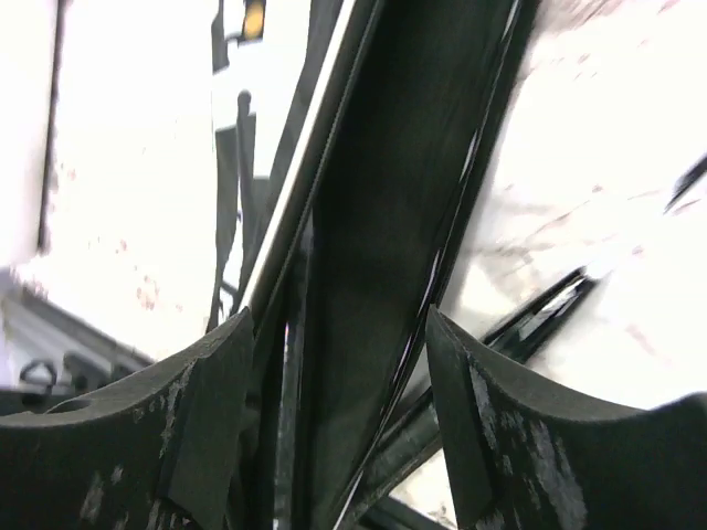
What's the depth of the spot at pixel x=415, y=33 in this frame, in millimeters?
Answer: 190 millimeters
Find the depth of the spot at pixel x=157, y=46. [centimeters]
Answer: 30.3 centimeters
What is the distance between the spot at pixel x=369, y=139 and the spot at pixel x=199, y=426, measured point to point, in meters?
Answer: 0.155 meters
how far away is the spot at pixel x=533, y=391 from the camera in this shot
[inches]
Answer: 3.2 inches
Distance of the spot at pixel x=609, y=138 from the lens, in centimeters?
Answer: 16.2 centimeters
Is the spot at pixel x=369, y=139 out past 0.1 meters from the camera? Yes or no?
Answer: Yes
